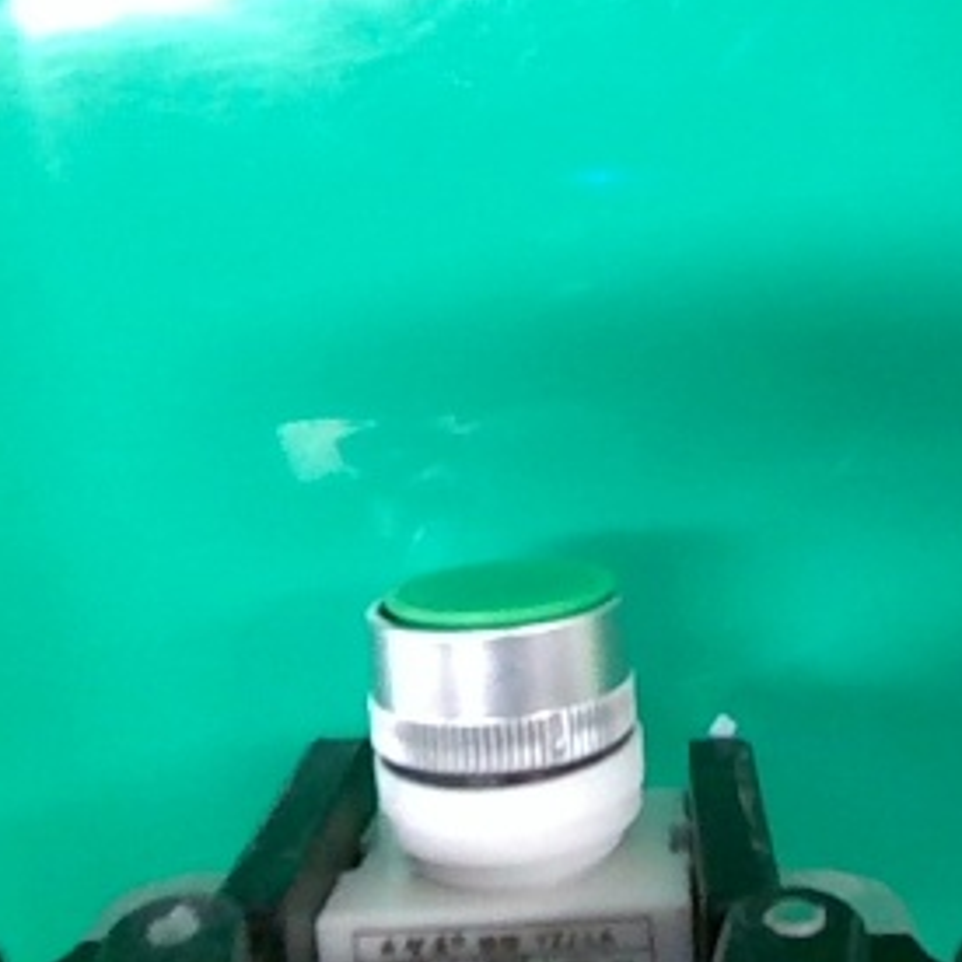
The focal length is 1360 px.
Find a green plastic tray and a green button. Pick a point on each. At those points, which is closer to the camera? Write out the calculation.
Green plastic tray: at (935, 89), depth ~ 17.0 cm
Green button: at (515, 592), depth ~ 14.6 cm
Compare the depths: 14.6 < 17.0
Closer: green button
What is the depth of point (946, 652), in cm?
18.1
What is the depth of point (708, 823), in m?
0.137
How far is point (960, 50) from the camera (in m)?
0.169
